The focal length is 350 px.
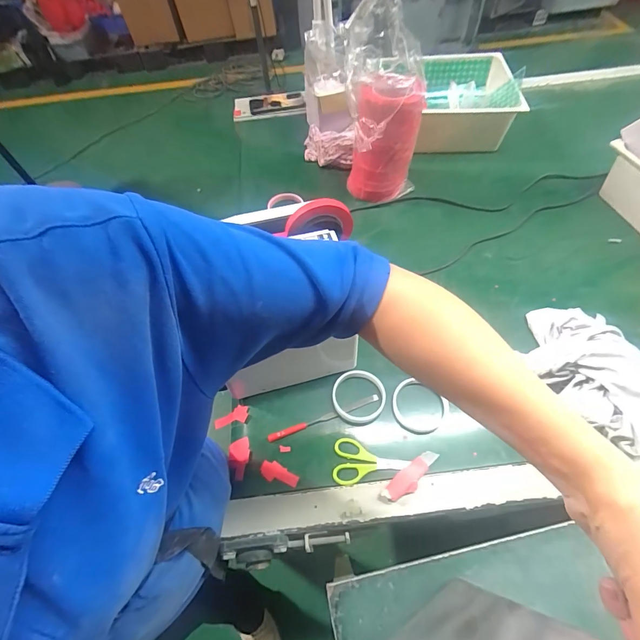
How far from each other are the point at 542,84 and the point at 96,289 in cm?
139.1

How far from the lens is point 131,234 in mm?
185

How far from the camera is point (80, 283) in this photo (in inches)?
6.93

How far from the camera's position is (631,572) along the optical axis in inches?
6.65

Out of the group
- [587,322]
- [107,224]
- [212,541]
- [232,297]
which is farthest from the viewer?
[587,322]

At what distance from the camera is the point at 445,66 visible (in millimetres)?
935

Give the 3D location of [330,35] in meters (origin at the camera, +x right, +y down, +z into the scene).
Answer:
(0.022, -0.620, 0.770)

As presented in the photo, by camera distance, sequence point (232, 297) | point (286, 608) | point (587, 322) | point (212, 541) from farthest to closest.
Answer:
point (286, 608) → point (587, 322) → point (212, 541) → point (232, 297)

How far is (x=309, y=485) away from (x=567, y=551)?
336mm

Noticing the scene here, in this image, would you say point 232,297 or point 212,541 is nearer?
point 232,297

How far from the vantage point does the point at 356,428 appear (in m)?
0.55

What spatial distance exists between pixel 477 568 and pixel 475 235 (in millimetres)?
593

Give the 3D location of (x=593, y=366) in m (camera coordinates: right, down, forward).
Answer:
(0.393, 0.066, 0.508)

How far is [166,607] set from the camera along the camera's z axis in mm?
381

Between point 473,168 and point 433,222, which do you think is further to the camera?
point 473,168

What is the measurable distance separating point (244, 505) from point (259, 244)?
40.5 cm

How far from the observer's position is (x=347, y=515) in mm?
480

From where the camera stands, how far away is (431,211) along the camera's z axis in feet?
2.63

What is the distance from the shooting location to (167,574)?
0.38 metres

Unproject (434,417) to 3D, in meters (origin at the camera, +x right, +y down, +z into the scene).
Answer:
(0.179, 0.153, 0.554)

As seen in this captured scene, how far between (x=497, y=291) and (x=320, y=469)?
0.46 meters

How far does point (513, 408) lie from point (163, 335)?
0.707 ft

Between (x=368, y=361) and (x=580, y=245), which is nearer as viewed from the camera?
(x=368, y=361)
